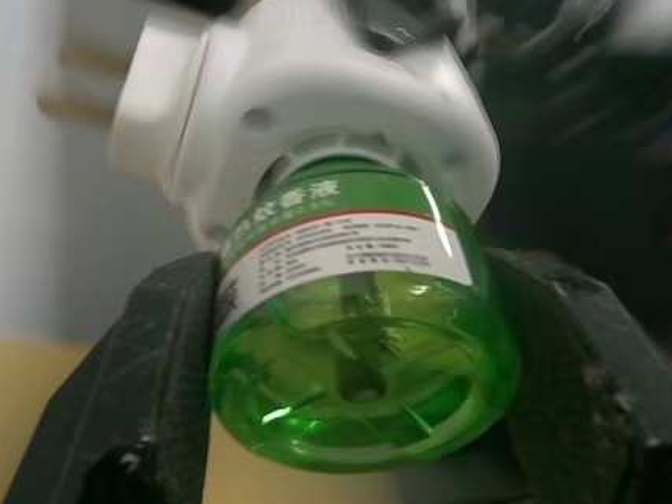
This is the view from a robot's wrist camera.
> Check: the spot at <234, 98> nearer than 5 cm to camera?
No.
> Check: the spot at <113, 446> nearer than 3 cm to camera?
No.
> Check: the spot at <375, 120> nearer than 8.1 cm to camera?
No.
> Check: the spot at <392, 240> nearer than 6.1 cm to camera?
No.
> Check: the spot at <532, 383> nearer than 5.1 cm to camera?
No.
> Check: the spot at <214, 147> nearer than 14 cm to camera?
Yes.
